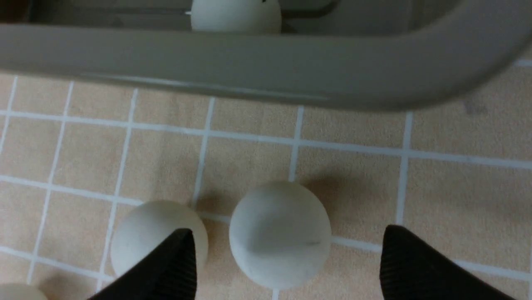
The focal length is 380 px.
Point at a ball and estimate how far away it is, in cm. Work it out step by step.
Location: (279, 227)
Edges: (229, 235), (331, 235)
Size in the image = 331 − 229 = 102 px
Real size ≈ 3.8 cm
Depth = focal length × real size ÷ size in the image = 380 × 3.8 ÷ 102 = 14.2 cm
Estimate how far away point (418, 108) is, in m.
0.08
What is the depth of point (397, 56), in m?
0.07
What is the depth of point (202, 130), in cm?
19.2
